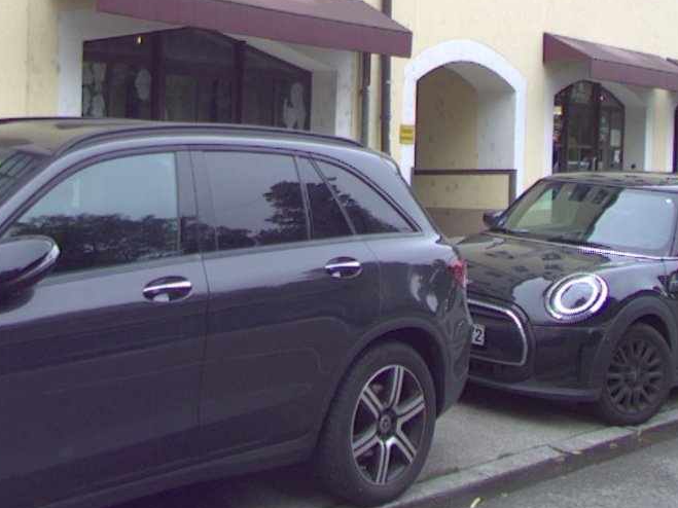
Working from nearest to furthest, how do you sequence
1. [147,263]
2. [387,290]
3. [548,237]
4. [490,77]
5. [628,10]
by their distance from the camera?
[147,263] < [387,290] < [548,237] < [490,77] < [628,10]

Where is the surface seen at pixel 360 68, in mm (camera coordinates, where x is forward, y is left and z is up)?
(13131, -248, 2285)

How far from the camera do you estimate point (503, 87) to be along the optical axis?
16.4 m

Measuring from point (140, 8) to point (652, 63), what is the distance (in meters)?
11.1

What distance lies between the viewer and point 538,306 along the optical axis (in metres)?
6.29

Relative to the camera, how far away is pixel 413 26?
1262cm

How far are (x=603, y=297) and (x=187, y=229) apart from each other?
10.6 feet

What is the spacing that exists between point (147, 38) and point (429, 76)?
6815 mm

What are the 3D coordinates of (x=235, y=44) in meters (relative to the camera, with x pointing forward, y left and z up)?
(12.40, 1.28, 2.48)

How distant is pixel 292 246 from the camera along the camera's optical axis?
13.7 feet

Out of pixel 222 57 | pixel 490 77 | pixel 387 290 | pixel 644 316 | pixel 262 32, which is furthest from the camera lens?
pixel 490 77

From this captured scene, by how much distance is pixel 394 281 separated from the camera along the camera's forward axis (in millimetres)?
4656

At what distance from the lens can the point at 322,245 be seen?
4.40m

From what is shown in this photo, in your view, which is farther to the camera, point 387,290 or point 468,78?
point 468,78

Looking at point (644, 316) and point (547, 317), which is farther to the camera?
point (644, 316)

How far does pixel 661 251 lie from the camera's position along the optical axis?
688cm

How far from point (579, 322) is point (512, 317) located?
1.22 ft

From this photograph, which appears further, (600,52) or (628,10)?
(628,10)

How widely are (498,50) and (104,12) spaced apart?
7439 mm

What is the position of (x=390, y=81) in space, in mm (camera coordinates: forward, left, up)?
(13455, -632, 2168)

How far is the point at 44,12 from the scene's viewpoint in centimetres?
937

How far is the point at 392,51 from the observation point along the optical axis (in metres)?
13.0

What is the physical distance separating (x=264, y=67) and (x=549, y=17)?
6.22 meters
